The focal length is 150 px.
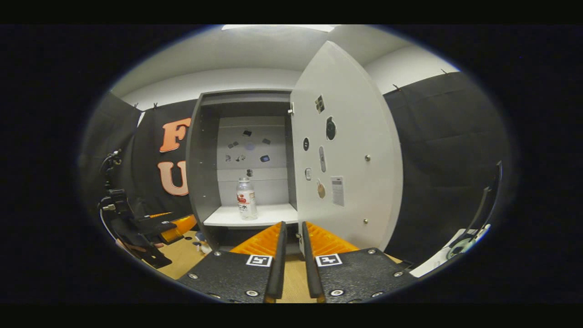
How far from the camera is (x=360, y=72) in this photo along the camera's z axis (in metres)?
0.123

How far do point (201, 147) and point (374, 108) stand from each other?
0.599 metres

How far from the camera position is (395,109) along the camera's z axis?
94.6cm

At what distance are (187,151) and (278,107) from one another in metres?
0.453

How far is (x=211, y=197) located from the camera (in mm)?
587

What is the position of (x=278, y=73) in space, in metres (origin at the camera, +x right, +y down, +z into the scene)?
(-0.233, -1.696, 1.820)

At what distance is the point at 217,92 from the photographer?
470 mm

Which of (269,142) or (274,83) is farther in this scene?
(274,83)

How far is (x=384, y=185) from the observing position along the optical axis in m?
0.116

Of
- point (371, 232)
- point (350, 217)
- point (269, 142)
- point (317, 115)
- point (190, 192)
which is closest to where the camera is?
point (371, 232)

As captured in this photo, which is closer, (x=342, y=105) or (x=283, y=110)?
(x=342, y=105)

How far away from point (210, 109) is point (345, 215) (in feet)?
2.261

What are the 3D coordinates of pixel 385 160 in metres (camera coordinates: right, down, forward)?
(0.085, -0.008, 0.114)

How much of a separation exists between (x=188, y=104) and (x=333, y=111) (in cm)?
126.8

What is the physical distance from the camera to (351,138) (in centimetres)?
16.5

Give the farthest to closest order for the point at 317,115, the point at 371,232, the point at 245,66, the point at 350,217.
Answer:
the point at 245,66
the point at 317,115
the point at 350,217
the point at 371,232

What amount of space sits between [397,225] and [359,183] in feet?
3.816

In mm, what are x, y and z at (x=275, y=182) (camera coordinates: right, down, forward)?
(-97, 95, 791)

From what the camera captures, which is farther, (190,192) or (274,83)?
(274,83)

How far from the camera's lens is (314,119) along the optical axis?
0.284m

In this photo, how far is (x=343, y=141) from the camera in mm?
186

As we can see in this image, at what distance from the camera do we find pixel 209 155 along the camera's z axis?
24.05 inches

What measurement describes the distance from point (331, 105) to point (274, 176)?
633mm
